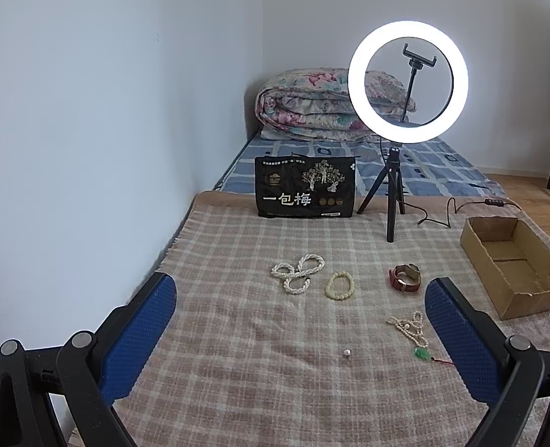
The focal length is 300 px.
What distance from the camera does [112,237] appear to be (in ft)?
1.448

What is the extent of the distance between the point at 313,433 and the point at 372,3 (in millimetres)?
1890

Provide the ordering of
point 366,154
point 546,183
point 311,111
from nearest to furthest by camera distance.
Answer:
point 366,154 < point 311,111 < point 546,183

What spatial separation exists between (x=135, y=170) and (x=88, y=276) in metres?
0.214

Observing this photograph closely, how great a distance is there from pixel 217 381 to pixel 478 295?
1.511 feet

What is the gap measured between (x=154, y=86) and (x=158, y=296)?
1.788 feet

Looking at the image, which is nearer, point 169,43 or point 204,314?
point 204,314

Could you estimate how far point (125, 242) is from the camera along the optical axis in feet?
1.573

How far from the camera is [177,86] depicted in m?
0.615

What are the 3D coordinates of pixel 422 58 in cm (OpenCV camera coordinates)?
(27.9, -31.1, 45.9)

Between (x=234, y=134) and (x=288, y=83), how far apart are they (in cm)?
34.0

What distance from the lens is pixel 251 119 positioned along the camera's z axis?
1.421 metres

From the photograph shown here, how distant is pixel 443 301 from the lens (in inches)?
3.61

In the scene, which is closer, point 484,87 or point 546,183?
point 484,87

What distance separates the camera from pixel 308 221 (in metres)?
0.711

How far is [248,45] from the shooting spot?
47.64 inches

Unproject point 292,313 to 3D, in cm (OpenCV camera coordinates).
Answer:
(2.6, 14.5, 46.7)

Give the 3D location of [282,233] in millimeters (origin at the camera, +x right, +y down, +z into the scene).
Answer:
(16, 22, 668)

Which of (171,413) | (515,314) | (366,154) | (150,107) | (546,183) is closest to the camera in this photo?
(171,413)

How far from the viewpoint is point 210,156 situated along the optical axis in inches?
34.96

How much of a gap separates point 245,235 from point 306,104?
2.738ft

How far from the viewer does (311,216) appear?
2.357 ft

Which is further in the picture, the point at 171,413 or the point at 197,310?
the point at 197,310
